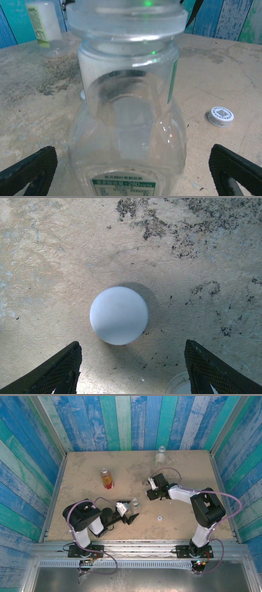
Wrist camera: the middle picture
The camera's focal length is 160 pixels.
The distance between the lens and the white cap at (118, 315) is 10.9 cm.
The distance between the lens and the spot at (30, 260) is 12.7 cm.
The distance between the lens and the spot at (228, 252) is 11.5 cm.
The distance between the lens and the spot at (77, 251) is 12.4 cm.
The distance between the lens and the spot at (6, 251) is 12.9 cm.
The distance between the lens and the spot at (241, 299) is 11.2 cm.
